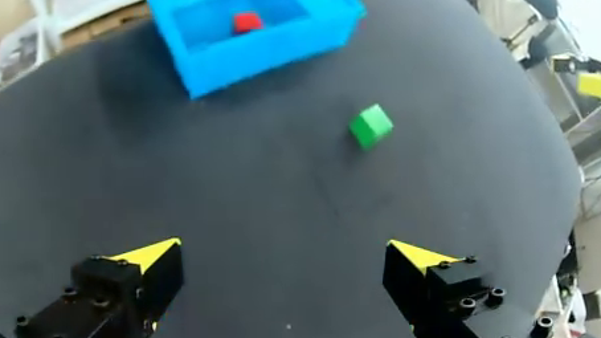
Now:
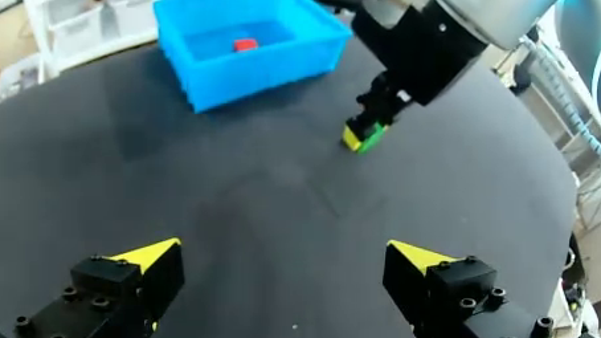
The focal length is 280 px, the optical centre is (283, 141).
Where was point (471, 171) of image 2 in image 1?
[478, 163]
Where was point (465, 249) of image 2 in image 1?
[465, 248]
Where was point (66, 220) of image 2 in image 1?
[69, 220]
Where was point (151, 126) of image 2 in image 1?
[148, 114]
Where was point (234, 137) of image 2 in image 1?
[235, 125]
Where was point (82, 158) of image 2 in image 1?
[79, 153]
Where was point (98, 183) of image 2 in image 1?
[97, 180]
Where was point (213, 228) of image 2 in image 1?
[213, 226]
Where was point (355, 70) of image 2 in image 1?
[366, 47]
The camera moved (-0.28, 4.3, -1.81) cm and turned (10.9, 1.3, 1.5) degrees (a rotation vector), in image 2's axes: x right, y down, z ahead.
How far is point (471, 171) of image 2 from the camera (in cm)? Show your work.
In image 1: (478, 163)
Lens distortion: too large to triangulate
Depth by eye ≈ 34.9 cm
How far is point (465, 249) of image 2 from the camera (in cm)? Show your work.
In image 1: (465, 248)
Lens distortion: too large to triangulate
Depth by eye ≈ 26.7 cm
